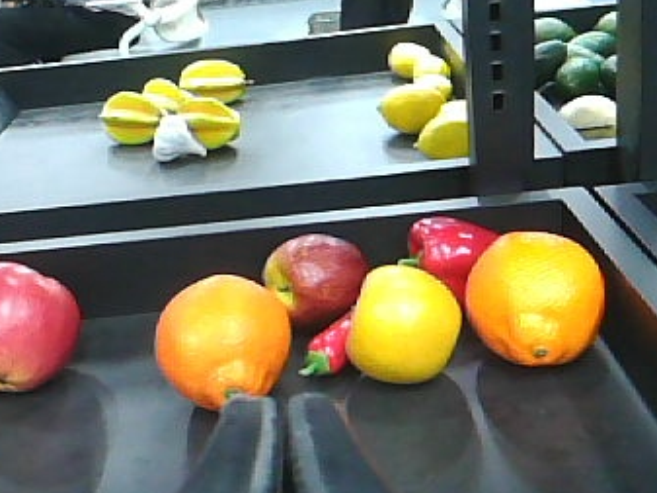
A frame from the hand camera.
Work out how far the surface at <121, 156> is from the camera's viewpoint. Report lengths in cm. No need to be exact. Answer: 126
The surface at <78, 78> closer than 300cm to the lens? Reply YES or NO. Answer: YES.
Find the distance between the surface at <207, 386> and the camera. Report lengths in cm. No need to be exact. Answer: 62
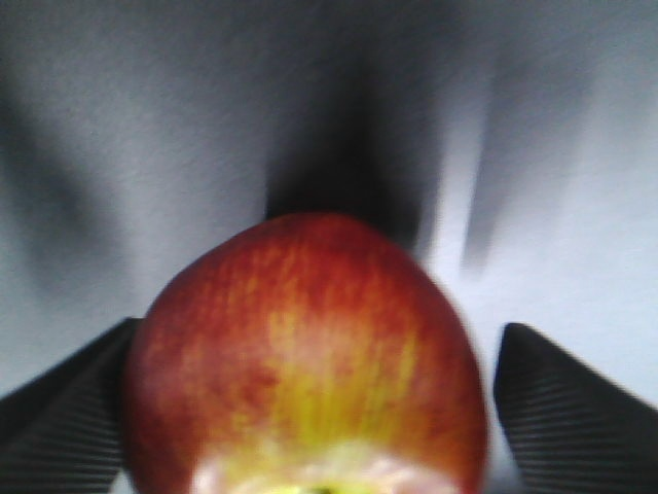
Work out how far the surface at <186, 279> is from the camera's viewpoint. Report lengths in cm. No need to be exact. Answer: 10
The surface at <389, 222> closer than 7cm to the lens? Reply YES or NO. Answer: NO.
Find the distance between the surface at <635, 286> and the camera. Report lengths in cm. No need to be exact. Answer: 15
